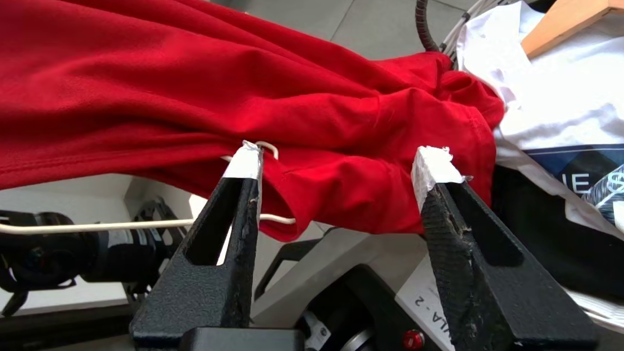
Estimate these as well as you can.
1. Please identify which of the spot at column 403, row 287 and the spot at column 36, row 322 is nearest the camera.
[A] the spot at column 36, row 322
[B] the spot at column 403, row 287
B
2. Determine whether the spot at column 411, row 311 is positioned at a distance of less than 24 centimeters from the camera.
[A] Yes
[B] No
B
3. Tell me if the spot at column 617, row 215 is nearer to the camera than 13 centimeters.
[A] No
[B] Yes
A
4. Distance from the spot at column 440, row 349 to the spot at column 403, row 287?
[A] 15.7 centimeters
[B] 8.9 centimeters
B
